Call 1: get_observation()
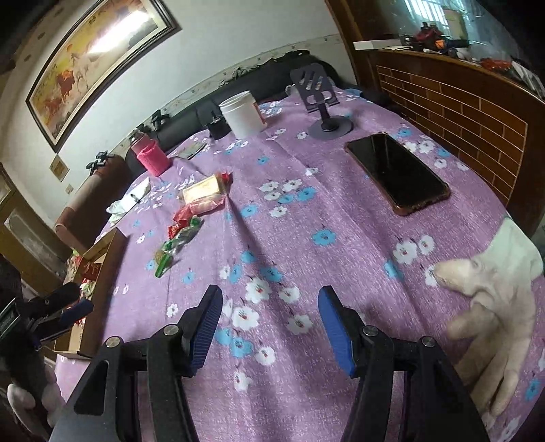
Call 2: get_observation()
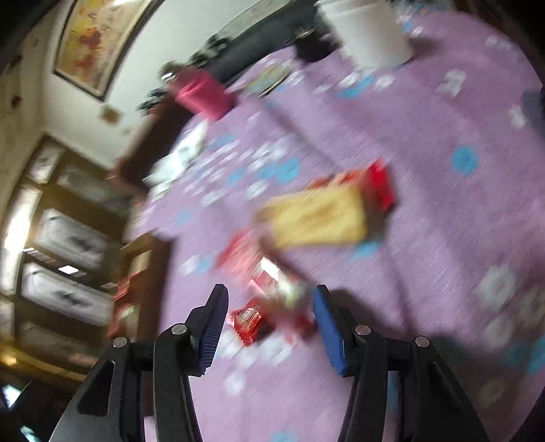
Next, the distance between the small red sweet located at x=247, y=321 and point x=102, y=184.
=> 3542 millimeters or so.
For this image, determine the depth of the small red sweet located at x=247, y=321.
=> 136 millimeters.
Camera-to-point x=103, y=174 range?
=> 2424 millimeters.
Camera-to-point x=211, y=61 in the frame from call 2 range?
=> About 1041 millimeters.
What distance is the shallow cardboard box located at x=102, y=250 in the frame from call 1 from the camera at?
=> It's roughly 429 millimeters from the lens.
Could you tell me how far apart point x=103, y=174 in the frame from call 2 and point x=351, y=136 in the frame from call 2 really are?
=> Around 3620 millimeters, point to point.
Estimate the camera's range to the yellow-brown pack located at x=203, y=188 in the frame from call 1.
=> Its depth is about 345 millimeters.
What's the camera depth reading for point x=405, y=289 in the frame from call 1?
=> 138 millimeters from the camera.
